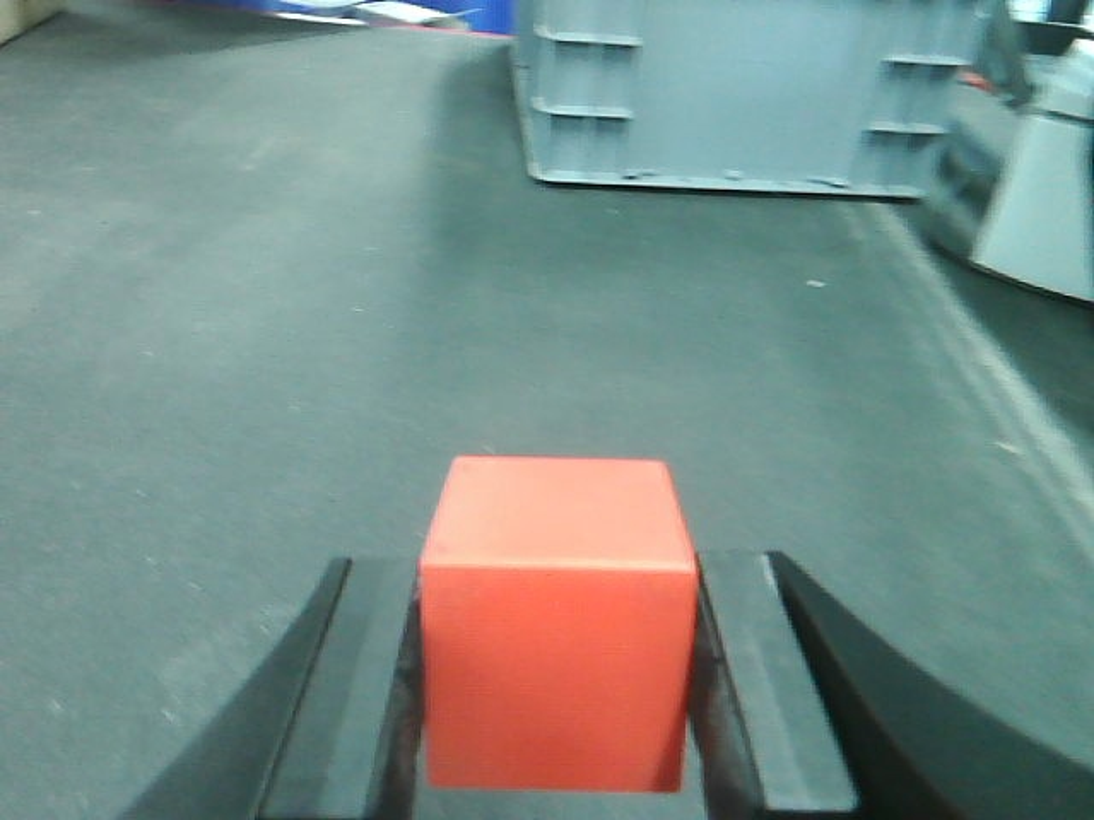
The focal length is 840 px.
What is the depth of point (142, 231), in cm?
66.4
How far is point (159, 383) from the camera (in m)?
0.503
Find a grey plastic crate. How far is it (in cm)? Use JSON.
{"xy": [735, 94], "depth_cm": 74.9}
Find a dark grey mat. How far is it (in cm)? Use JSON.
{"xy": [257, 342], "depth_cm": 54.9}
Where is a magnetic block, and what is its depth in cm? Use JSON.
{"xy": [558, 624], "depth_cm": 10.1}
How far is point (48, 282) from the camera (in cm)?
58.9
